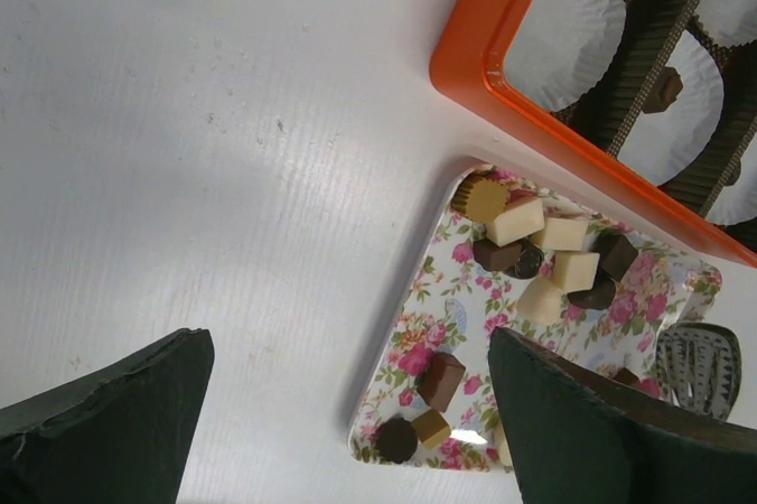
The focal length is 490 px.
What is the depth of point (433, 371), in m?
0.332
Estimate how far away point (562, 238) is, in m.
0.322
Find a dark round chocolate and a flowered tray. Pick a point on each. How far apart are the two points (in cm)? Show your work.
Dark round chocolate: at (395, 442), depth ≈ 33.4 cm
Flowered tray: at (458, 305), depth ≈ 33.0 cm
Gap in the image plane ≈ 10.4 cm
Depth gap = 33.4 - 33.0 = 0.4 cm
Distance = √(gap in the image plane² + depth gap²) = √(10.4² + 0.4²) = 10.4 cm
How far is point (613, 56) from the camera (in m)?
0.282
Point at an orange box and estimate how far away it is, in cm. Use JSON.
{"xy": [461, 53], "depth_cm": 24.2}
